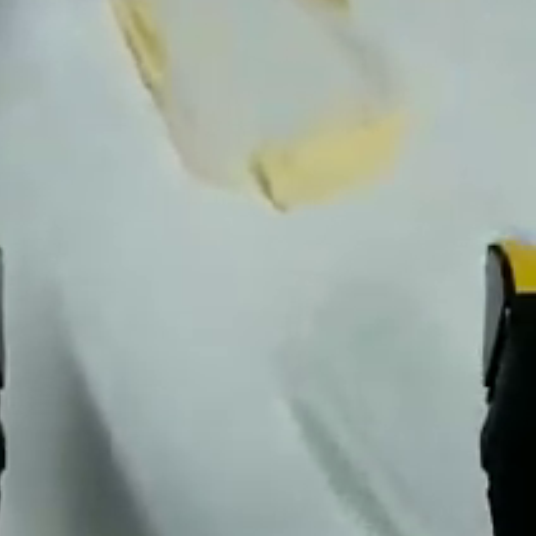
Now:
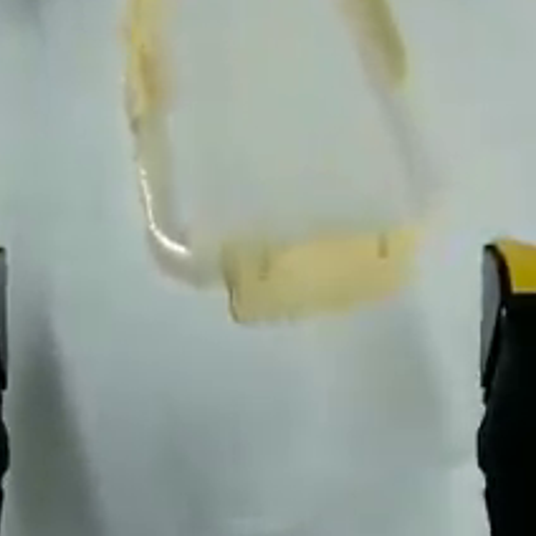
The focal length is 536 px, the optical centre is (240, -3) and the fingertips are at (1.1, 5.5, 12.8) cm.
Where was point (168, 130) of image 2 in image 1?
[177, 88]
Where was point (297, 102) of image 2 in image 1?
[276, 52]
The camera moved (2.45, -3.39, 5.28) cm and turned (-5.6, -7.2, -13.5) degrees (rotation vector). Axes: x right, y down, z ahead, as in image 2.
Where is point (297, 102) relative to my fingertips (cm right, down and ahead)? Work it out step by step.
Match in image 1: (276, 52)
Lens distortion: small
Without the rotation = (276, 52) rotated by (5.6, 7.2, 13.5) degrees = (336, 15)
Disparity in y = 15 − 102 = -87 px
Pixels from centre = 15 − (-3) = 18 px
Depth = (focal length × move down − pixels from centre × move ahead) ÷ disparity = (536 × (-3.39) − 18 × 5.28) ÷ (-87) = (-1817.04 − 95.04) ÷ (-87) = -1912.08 ÷ (-87) = 22.0 cm
Right of the camera = (x − centre x) × depth ÷ focal length = (297 − 240) × 22.0 ÷ 536 = 2.3 cm
Down from the camera = (y − centre y) × depth ÷ focal length = (102 − (-3)) × 22.0 ÷ 536 = 4.3 cm
From the fingertips = (right, down, depth) − fingertips = (2.3, 4.3, 22.0) − (1.1, 5.5, 12.8) = (1.2, -1.2, 9.2) cm
Is that point where the fingertips would close? no
